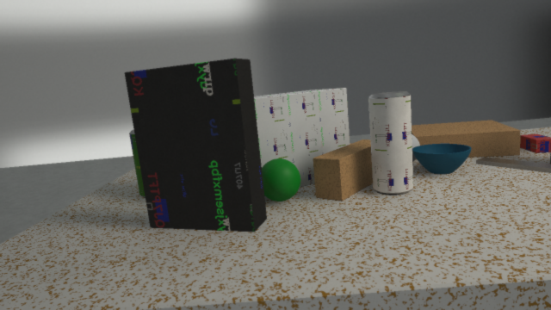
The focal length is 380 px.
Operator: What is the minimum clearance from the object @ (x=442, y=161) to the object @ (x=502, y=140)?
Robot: 4.9 centimetres.
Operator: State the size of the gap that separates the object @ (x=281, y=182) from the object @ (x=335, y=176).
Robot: 1.9 centimetres.
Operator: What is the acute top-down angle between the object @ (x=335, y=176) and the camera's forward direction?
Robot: 41 degrees.
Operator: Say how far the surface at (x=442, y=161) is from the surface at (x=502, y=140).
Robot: 17.4 centimetres.
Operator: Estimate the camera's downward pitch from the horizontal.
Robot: 11 degrees.
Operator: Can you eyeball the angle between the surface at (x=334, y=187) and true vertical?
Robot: 0 degrees.
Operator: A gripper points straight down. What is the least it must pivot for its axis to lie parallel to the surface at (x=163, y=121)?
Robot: 0 degrees.
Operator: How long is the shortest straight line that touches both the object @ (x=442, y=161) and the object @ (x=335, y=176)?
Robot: 4.0 centimetres.
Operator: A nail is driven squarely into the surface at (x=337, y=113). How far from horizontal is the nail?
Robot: 0 degrees.
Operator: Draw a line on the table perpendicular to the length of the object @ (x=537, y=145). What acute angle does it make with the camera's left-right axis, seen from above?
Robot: 8 degrees.
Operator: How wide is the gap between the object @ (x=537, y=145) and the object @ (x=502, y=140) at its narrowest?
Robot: 2.1 centimetres.
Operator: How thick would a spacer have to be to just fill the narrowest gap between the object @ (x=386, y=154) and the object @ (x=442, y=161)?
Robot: 5.5 centimetres.
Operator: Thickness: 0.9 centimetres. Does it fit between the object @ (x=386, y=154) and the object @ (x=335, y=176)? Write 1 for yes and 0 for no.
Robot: 1
